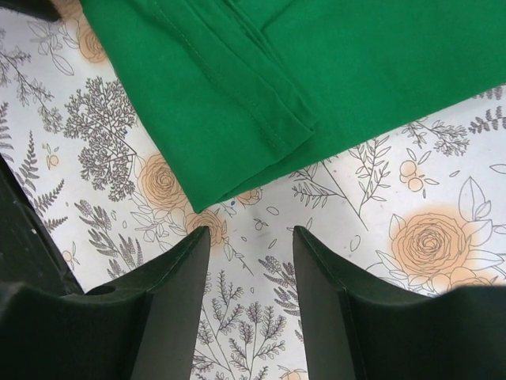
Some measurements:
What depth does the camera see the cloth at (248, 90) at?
Approximately 0.178 meters
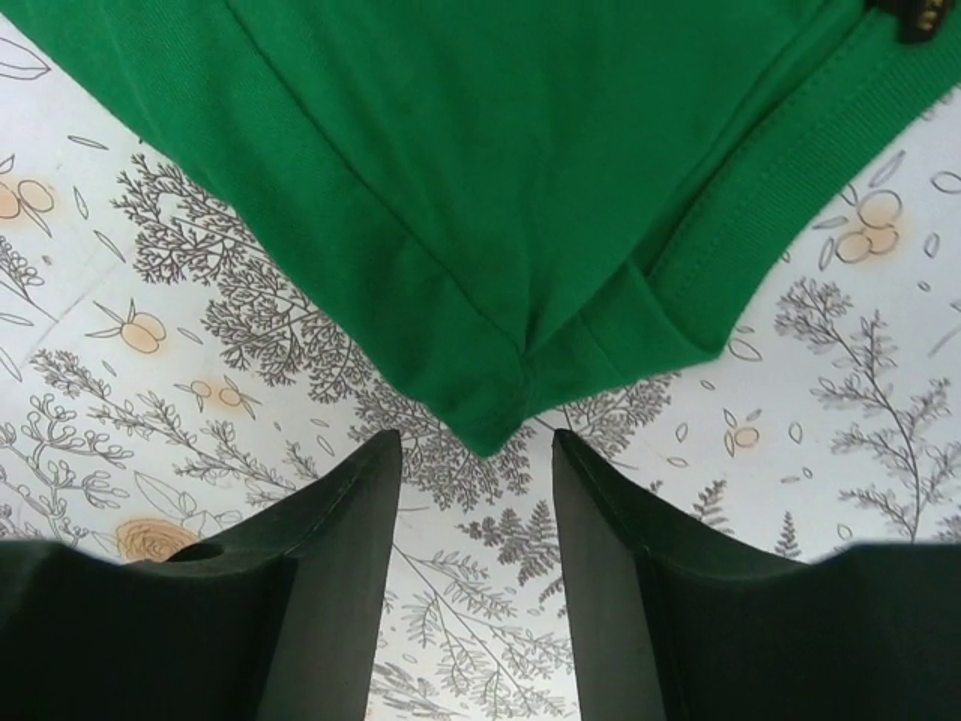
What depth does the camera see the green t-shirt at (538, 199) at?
Approximately 0.133 meters
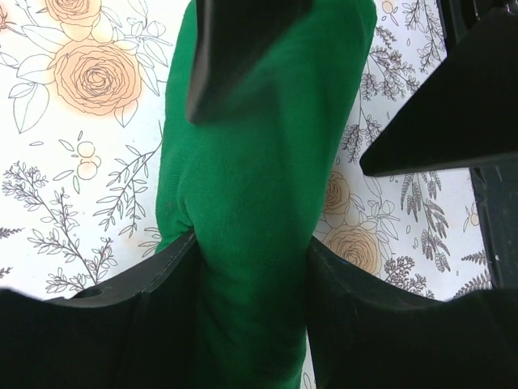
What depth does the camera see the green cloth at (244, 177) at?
Approximately 0.109 meters
